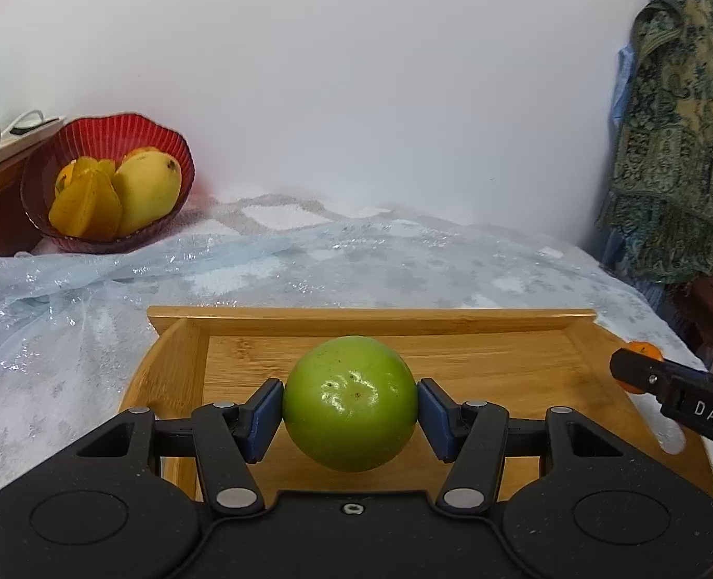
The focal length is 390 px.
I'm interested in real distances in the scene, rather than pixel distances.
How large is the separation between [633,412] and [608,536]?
269mm

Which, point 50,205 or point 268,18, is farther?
point 268,18

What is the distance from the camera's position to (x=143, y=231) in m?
0.354

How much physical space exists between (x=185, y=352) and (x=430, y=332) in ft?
0.572

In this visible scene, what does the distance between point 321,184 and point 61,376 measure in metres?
0.455

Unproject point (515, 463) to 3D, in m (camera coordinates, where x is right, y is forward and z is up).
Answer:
(0.094, 0.199, -0.103)

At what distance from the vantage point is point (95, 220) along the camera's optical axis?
1.031ft

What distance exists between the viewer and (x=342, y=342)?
145mm

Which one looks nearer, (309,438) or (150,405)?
(309,438)

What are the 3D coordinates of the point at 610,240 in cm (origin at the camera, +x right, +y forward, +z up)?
(49.5, 63.5, 9.6)

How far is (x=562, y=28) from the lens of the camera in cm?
46.0

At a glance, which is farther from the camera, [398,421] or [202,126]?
[202,126]

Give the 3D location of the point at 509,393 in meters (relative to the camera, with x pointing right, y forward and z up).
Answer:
(0.107, 0.250, -0.073)

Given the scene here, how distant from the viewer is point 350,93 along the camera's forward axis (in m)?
0.501

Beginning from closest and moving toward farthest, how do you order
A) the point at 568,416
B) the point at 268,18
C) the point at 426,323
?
the point at 568,416
the point at 426,323
the point at 268,18

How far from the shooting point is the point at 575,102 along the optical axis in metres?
0.537

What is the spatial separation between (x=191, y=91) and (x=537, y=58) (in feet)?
1.740

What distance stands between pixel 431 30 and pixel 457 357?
0.460 meters

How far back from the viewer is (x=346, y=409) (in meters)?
0.125

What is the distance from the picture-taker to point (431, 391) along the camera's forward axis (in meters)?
0.130

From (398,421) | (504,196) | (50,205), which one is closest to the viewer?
(398,421)

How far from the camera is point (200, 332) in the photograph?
24.3 cm

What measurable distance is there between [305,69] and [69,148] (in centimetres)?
33.4
